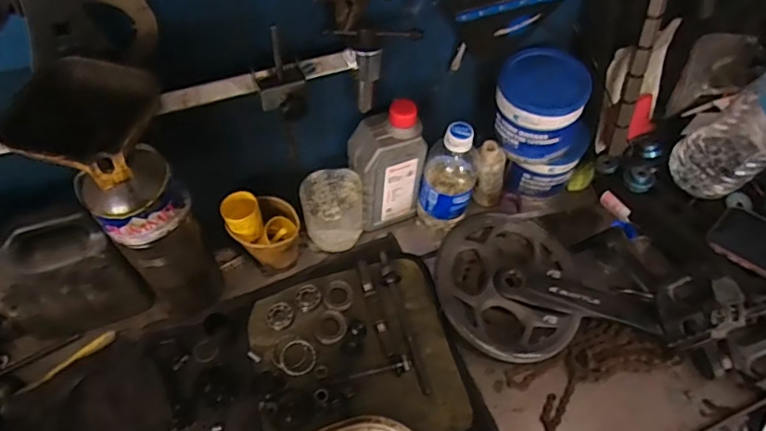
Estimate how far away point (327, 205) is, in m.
0.626
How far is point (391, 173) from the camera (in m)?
0.624
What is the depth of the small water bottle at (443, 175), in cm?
65.8
